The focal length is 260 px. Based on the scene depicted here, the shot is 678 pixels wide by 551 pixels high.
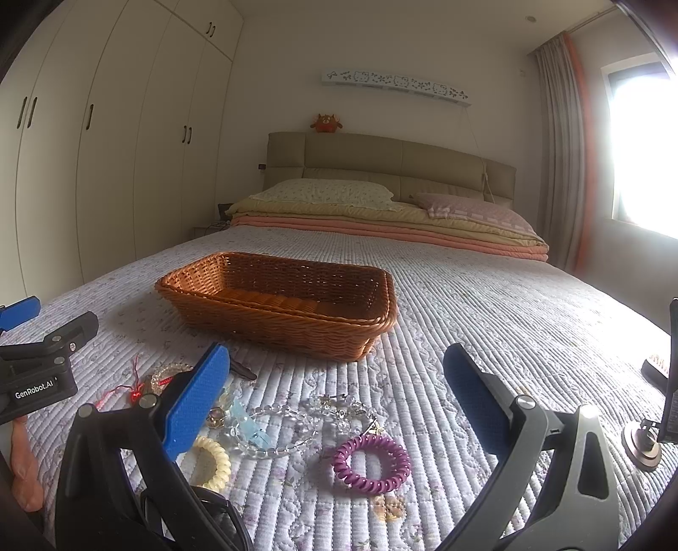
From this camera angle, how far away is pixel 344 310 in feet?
1.244

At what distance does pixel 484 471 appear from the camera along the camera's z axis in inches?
5.20

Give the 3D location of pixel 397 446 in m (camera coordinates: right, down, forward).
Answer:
(0.044, 0.126, 0.158)

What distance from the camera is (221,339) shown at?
28.3cm

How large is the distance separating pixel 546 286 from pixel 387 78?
70.11 inches

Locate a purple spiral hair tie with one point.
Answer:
[372,463]

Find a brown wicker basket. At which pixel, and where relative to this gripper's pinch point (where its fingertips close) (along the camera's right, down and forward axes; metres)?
[279, 326], offset (-0.058, 0.014, 0.121)

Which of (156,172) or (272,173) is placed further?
(272,173)

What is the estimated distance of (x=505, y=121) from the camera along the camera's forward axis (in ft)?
5.140

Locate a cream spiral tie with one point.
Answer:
(220, 461)

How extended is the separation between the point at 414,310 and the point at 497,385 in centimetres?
35.9

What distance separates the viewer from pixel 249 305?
245mm

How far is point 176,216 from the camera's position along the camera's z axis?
59.08 inches

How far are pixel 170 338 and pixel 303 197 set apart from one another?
107.6 centimetres

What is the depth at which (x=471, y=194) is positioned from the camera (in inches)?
64.63

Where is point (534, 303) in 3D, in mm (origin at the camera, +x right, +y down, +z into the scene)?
(475, 67, 498)

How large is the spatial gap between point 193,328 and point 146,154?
142.5 centimetres

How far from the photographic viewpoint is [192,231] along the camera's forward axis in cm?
171.6

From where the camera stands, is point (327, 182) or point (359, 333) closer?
point (359, 333)

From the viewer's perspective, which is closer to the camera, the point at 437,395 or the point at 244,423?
the point at 244,423
